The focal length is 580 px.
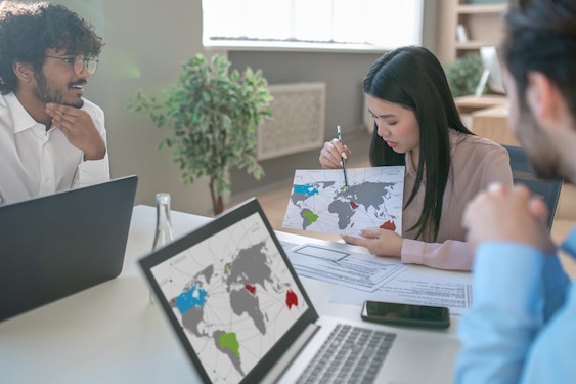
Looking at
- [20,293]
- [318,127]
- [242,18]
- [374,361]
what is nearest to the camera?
[374,361]

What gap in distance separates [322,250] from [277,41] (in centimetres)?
323

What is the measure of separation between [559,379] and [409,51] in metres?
1.14

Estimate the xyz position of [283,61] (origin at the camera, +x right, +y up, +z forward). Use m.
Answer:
(-0.03, 1.00, 4.48)

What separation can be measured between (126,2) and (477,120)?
2445 millimetres

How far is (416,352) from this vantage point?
0.97 metres

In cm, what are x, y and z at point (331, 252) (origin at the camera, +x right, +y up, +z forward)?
(11, -15, 148)

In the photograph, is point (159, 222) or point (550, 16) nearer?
point (550, 16)

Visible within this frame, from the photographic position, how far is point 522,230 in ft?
2.23

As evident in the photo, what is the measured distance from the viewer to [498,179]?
1.51 m

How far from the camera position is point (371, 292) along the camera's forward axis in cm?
122

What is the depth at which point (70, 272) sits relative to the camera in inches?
46.2

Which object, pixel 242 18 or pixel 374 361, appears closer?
pixel 374 361

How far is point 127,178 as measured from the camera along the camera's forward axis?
47.0 inches

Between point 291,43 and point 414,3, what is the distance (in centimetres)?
235

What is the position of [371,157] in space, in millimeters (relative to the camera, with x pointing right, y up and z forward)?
(260, 108, 1803)

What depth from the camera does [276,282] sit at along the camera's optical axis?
99 centimetres

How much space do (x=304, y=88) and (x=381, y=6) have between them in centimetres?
180

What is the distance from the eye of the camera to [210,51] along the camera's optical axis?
3710 mm

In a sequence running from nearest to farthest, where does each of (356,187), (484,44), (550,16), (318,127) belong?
(550,16) < (356,187) < (318,127) < (484,44)

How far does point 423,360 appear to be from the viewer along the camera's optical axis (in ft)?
3.10

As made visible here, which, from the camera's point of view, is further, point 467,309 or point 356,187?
point 356,187

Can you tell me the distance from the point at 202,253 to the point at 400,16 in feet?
19.1
